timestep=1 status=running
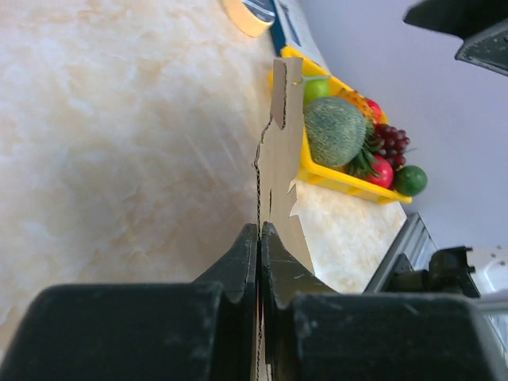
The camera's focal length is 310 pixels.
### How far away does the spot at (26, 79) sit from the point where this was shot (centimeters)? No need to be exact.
29 centimeters.

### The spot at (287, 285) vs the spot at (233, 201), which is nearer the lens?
The spot at (287, 285).

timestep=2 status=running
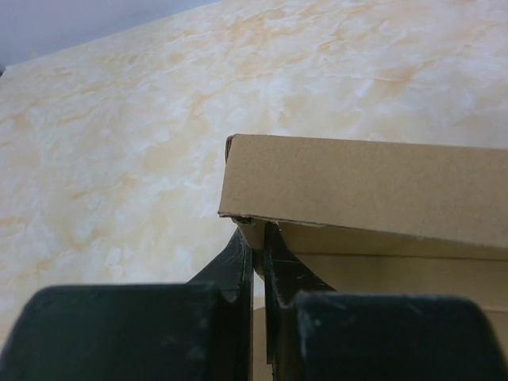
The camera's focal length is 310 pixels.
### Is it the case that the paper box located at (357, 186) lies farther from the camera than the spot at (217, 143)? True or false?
False.

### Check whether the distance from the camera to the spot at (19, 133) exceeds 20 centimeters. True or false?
True.

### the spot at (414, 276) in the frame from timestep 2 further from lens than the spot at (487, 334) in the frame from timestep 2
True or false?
True.

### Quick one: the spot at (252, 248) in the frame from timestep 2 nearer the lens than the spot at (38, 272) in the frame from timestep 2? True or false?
True.

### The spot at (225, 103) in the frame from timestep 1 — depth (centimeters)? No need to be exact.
48 centimeters.

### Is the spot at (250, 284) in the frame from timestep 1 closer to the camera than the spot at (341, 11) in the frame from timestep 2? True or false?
True.

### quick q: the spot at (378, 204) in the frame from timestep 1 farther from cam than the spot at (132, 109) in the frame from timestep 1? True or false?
True.

